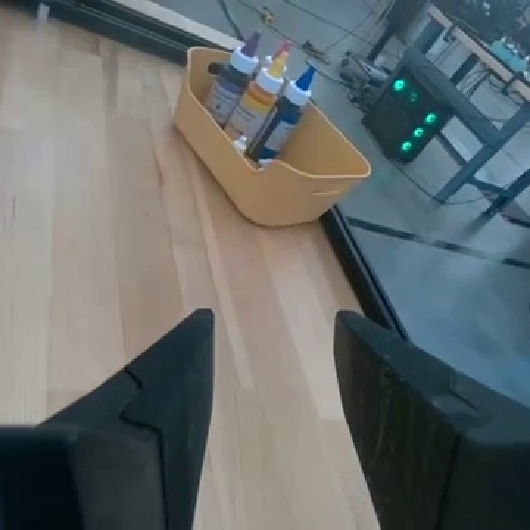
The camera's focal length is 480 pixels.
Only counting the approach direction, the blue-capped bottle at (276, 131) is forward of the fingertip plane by 44.2 cm.
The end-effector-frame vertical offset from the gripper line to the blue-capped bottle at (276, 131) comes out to 0.5 cm up.
